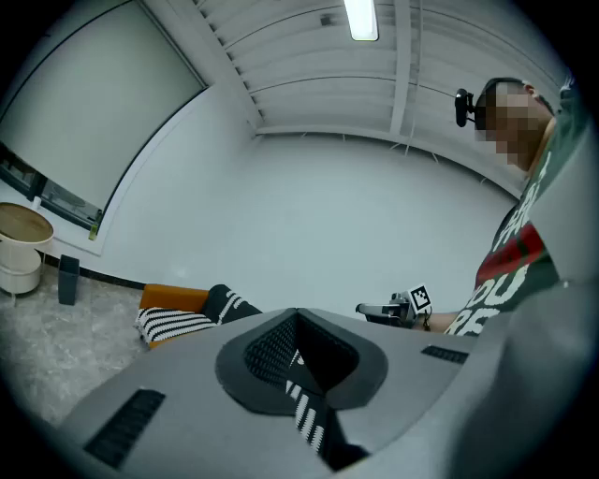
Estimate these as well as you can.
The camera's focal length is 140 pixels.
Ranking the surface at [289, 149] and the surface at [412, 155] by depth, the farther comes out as the surface at [289, 149].
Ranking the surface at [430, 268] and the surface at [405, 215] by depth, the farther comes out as the surface at [405, 215].
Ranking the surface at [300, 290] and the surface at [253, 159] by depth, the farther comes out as the surface at [253, 159].
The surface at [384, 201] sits 109 centimeters from the camera.
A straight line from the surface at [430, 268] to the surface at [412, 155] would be 120 centimeters long.
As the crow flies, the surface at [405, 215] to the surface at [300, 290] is 105 centimeters.
